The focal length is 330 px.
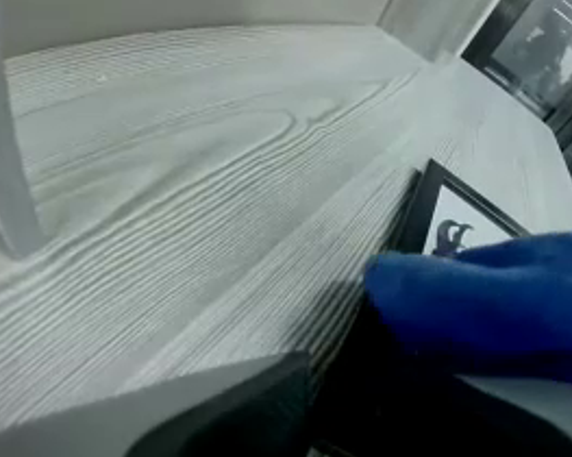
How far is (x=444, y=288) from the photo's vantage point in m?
0.09

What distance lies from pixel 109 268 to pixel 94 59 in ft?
0.49

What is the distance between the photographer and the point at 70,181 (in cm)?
12.7

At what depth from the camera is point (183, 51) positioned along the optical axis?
22.4cm

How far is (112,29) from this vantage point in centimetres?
19.9

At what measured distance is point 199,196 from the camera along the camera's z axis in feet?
0.48

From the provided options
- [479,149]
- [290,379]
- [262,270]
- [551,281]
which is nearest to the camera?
[551,281]

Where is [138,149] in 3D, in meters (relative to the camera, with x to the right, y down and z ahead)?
(-0.071, -0.036, 0.151)

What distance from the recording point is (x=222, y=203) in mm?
148

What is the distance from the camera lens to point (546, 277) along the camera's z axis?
0.06 metres

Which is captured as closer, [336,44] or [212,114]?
[212,114]

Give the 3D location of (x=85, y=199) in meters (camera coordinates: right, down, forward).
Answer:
(-0.080, -0.010, 0.125)

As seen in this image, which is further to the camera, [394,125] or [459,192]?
[394,125]

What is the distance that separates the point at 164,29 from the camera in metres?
0.23

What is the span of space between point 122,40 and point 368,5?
0.42 metres

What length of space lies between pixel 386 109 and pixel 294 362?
25.4 cm

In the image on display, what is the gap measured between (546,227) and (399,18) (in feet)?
1.50

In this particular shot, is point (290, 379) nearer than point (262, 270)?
Yes

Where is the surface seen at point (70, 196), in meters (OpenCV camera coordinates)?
(-0.086, -0.011, 0.123)

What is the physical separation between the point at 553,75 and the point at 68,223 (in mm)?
2731

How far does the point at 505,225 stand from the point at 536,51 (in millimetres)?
2476

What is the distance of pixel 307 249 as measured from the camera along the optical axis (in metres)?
0.15

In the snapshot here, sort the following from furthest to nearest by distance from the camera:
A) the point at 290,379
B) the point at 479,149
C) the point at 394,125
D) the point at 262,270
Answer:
the point at 479,149 > the point at 394,125 > the point at 262,270 > the point at 290,379
